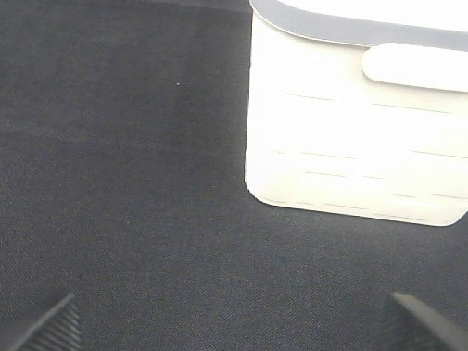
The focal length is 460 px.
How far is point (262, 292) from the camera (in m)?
0.398
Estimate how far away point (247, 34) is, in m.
0.644
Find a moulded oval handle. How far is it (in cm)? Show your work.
Position in the image: (436, 68)
Edges: (434, 88), (439, 48)
Apparent size = √((439 - 434)² + (88 - 48)²) = 40 px
Real size ≈ 2.6 cm
Distance from the camera = focal length · real size / apparent size = 460 · 2.6 / 40 = 29.9 cm
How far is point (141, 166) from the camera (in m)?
0.477
